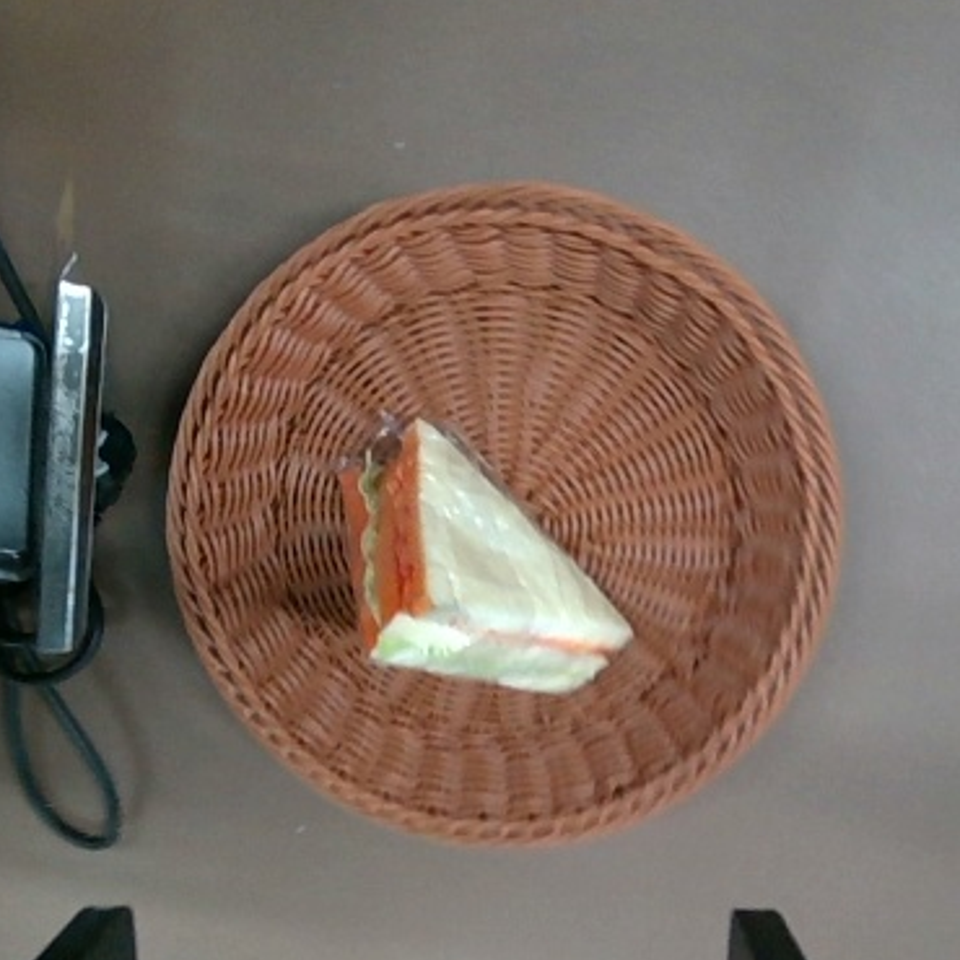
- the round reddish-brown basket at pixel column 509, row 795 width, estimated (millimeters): 291
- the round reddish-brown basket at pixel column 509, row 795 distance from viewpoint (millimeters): 487
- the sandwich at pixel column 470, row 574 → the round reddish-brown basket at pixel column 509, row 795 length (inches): 5.6
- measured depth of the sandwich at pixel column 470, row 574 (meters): 0.391
